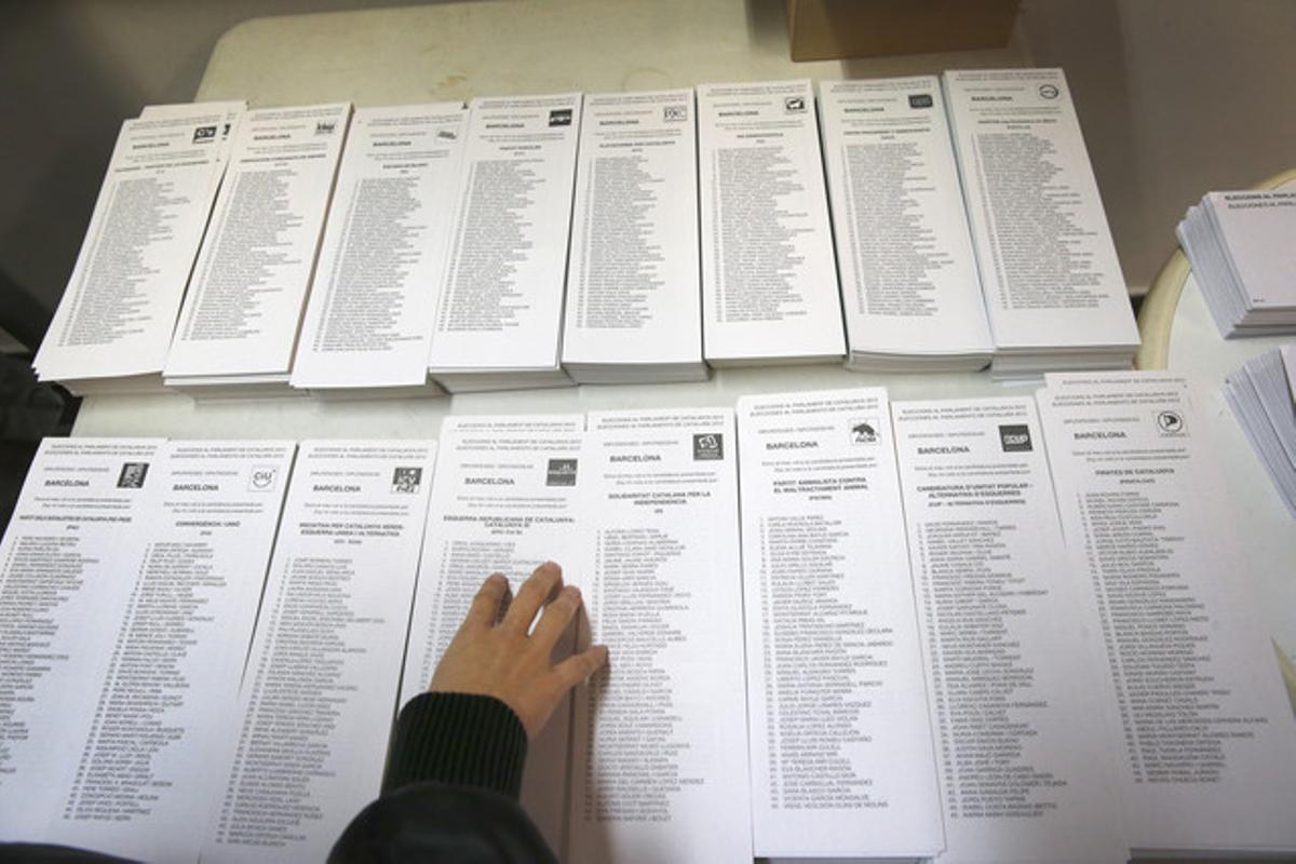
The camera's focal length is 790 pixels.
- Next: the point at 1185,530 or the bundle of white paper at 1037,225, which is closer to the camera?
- the point at 1185,530
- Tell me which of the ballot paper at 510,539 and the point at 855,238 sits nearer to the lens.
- the ballot paper at 510,539
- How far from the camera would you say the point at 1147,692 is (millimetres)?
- 452 mm
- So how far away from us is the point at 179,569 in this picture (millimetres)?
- 529 mm
